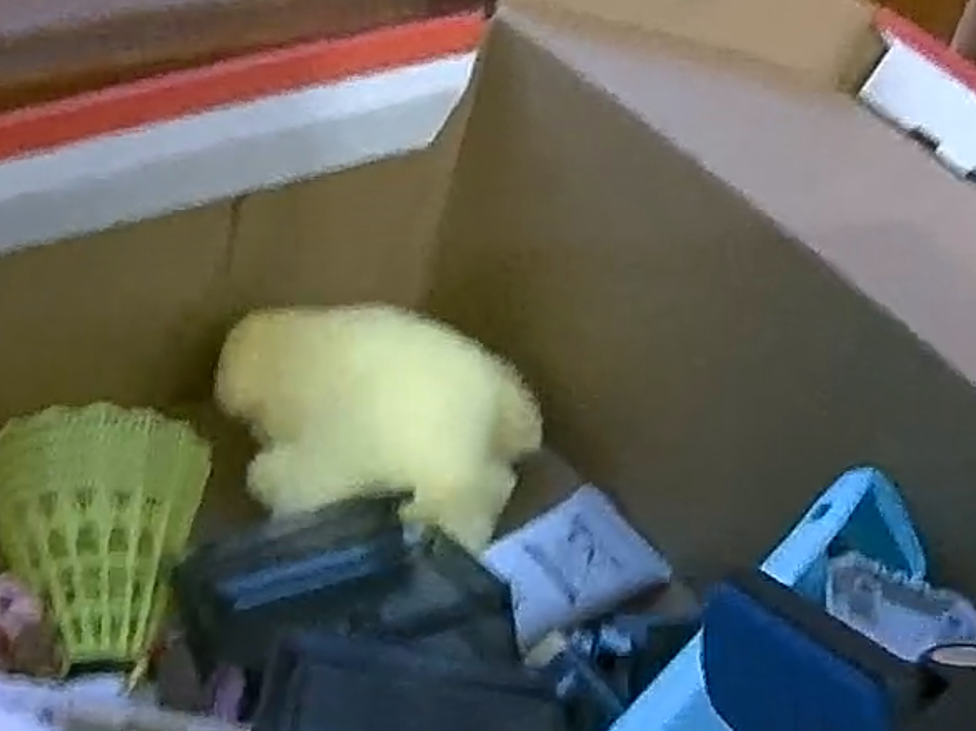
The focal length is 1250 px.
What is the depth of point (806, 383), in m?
0.305
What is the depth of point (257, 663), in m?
0.289
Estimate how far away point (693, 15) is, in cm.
43.6
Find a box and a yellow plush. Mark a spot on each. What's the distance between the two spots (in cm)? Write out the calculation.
Box: at (643, 185), depth ≈ 33.7 cm
Yellow plush: at (357, 403), depth ≈ 33.9 cm
Difference in the image plane ≈ 9.9 cm
Depth difference = 33.9 − 33.7 = 0.2 cm
Straight-line distance = √(difference in the image plane² + depth difference²) = √(9.9² + 0.2²) = 9.9 cm
